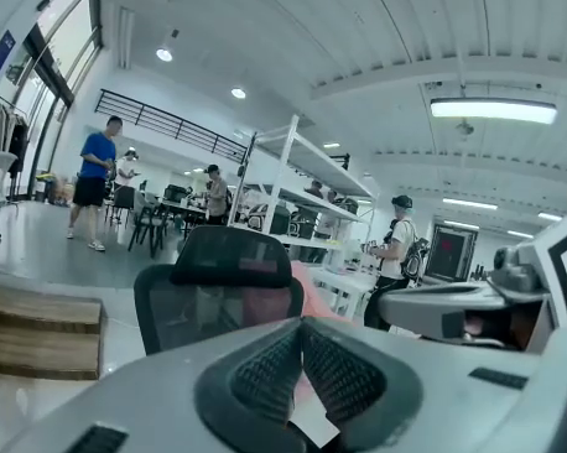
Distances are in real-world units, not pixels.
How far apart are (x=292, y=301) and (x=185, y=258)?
1.288 ft

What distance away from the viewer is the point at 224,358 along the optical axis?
66 mm

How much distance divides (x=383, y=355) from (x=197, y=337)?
0.56 m

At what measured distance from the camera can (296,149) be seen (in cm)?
161.0

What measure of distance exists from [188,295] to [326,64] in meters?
2.25

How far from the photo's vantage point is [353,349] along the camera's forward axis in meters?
0.07

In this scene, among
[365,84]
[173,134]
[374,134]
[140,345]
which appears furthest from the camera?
[173,134]

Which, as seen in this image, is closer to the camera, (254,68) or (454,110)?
(454,110)

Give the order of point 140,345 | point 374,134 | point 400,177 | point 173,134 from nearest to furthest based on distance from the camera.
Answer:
point 140,345
point 374,134
point 400,177
point 173,134

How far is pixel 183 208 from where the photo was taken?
9.334ft

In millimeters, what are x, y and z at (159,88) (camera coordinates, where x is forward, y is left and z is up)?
(4307, 3774, 4088)

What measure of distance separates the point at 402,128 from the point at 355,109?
72.6 cm

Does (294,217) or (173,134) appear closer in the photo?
(294,217)

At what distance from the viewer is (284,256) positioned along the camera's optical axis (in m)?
0.58

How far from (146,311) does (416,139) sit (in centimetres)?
333.7

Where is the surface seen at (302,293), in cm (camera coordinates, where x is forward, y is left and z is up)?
(65.7, -6.8, -24.7)

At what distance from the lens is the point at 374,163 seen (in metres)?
3.23

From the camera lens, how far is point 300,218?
1.84 m

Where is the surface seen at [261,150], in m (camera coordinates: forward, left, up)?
(1.903, 0.236, 0.808)

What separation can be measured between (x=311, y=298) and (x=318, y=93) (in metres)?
2.19

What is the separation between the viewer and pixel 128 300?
1238 millimetres

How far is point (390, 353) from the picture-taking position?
0.195ft

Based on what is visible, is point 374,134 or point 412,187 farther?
point 412,187
